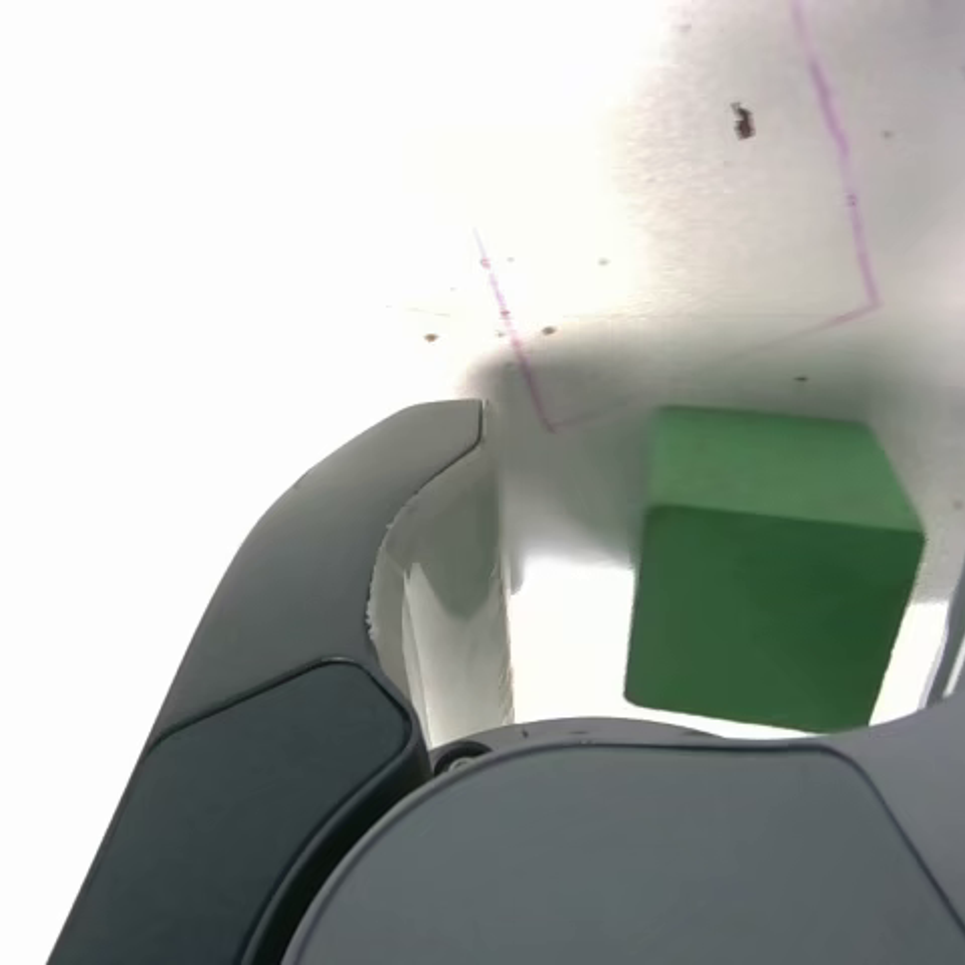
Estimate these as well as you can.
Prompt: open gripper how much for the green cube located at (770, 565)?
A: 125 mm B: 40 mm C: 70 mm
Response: B

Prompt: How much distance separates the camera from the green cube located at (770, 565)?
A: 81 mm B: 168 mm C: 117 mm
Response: C

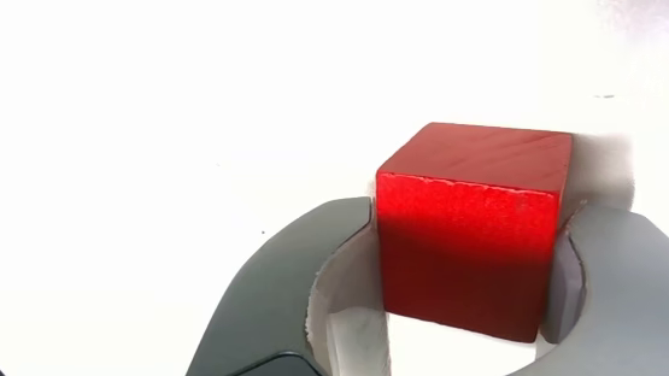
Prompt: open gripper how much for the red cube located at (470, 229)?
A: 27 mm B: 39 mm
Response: B

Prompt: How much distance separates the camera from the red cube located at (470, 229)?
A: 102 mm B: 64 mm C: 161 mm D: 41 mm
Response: A

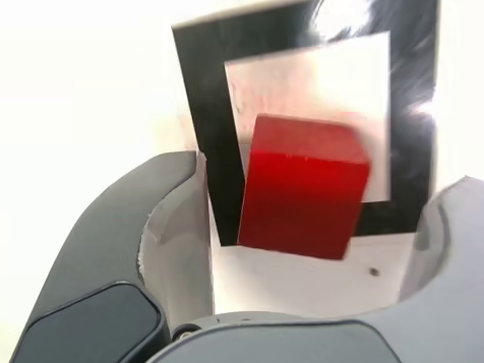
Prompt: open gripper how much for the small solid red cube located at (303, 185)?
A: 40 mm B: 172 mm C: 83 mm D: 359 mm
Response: A

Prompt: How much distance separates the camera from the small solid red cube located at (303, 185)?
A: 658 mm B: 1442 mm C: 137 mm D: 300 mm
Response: C

